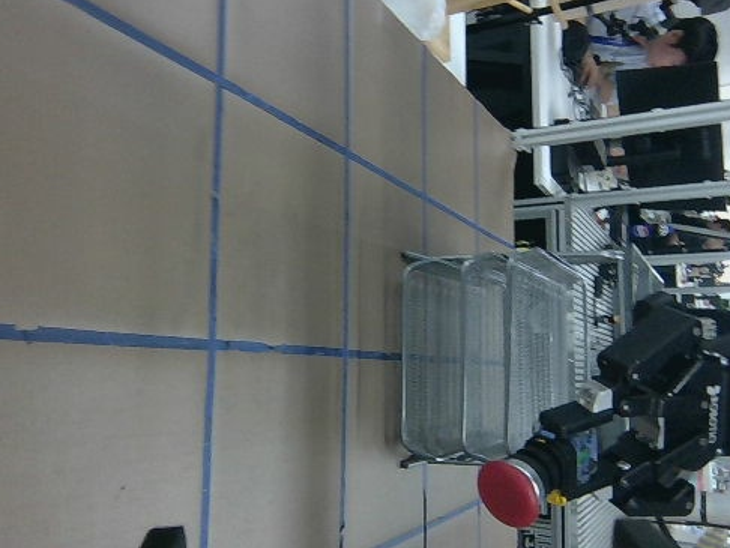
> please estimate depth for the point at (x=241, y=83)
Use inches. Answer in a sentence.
The camera sees the point at (x=241, y=83) at a depth of 25.9 in.
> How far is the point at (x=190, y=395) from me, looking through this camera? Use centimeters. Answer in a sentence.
From the viewpoint of this photo, the point at (x=190, y=395) is 57.7 cm away.
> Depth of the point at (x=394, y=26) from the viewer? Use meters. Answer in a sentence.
The point at (x=394, y=26) is at a depth of 0.972 m.
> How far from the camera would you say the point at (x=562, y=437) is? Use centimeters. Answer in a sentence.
The point at (x=562, y=437) lies at roughly 46.5 cm from the camera.
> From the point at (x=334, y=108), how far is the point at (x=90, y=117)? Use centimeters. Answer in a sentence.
Between the point at (x=334, y=108) and the point at (x=90, y=117), the distance is 36.4 cm.
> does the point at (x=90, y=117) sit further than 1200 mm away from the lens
no
